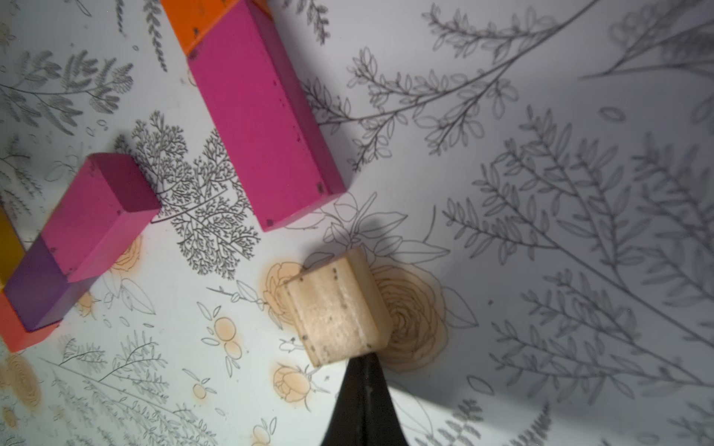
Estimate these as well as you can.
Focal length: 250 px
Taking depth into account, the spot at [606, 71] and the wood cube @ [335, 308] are 9.6 centimeters apart.
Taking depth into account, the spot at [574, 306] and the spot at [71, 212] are 19.9 centimeters apart.
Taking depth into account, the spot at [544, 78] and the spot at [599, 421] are 9.7 centimeters apart.
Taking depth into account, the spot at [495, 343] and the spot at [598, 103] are 7.0 centimeters apart.
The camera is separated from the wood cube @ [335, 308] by 8.1 centimeters.
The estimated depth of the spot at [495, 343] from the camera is 8.2 centimeters.
